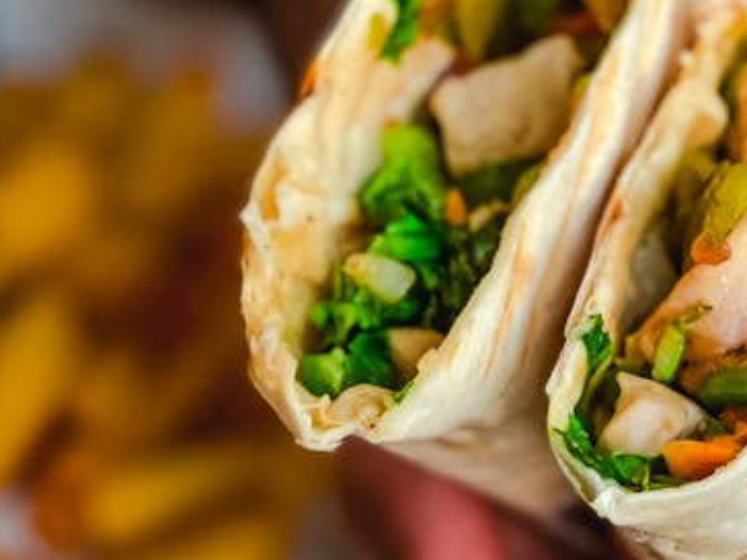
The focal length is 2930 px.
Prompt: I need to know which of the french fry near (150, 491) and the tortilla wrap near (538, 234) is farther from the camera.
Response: the french fry

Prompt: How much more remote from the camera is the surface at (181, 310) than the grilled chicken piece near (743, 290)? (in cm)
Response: 18.4 cm

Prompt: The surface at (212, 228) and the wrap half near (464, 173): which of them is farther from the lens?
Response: the surface at (212, 228)

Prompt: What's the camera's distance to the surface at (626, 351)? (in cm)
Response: 34.5 cm

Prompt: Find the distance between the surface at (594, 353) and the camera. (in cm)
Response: 33.9 cm

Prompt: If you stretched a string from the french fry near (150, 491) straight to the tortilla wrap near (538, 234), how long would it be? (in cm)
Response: 16.5 cm

